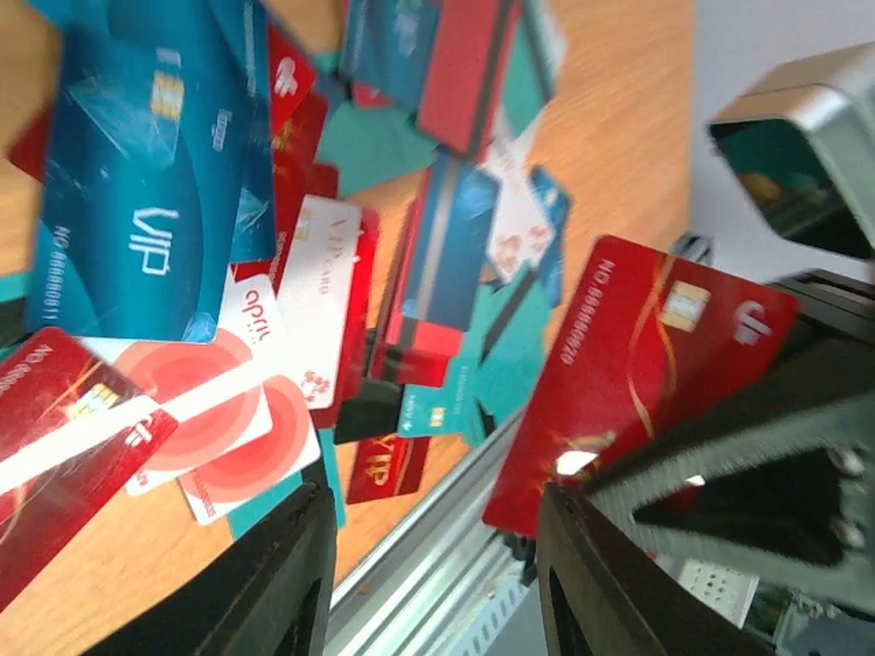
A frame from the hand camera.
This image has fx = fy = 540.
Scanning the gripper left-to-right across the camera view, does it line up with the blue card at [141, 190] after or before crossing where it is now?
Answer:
before
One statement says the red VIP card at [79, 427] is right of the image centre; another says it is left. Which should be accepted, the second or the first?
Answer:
the second
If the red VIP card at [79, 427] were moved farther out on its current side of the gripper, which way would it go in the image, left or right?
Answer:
left
